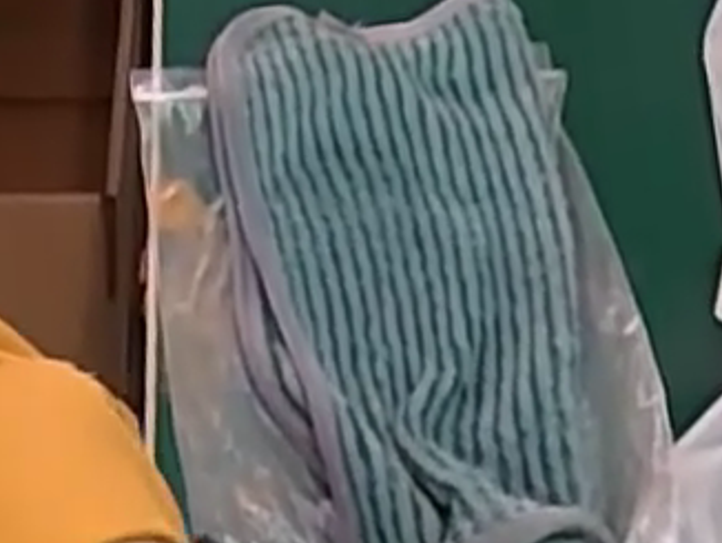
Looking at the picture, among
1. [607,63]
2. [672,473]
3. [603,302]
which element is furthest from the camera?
[607,63]

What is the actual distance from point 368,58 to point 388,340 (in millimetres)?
100

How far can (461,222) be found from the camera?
1.606ft

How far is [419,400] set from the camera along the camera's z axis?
0.46 meters

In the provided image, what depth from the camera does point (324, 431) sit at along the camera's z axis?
0.44 m

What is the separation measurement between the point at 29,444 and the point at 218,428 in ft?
0.46

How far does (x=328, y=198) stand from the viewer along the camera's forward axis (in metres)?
0.49

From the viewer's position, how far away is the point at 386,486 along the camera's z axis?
43.0 cm

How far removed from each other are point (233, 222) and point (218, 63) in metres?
0.05

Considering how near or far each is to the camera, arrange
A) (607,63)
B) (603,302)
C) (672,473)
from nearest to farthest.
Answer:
(672,473) < (603,302) < (607,63)

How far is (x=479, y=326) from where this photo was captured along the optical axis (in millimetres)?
470

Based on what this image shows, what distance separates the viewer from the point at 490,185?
1.635ft

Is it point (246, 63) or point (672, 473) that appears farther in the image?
point (246, 63)

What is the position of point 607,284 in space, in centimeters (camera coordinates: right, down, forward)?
(7.7, 0.4, 48.4)

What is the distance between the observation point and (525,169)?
50.0 cm

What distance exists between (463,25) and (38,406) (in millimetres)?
250

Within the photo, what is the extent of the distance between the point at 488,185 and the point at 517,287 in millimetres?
38

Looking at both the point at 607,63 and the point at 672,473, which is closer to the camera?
the point at 672,473

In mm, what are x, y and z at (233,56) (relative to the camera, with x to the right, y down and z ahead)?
(-42, -71, 498)

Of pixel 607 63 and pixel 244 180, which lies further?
pixel 607 63

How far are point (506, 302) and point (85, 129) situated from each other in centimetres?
104.4

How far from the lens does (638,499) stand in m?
0.44

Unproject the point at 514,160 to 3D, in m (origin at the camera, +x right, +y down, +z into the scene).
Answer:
(0.050, -0.036, 0.502)
